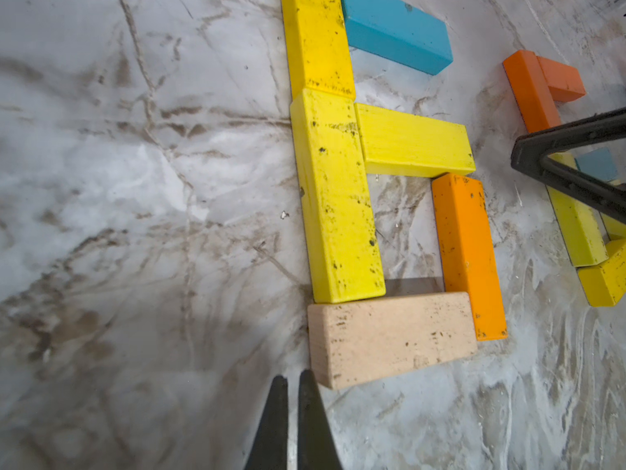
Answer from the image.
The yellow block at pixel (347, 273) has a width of 1.3 inches.
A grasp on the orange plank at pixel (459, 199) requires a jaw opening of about 1.2 inches.
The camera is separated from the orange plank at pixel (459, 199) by 6.2 inches.
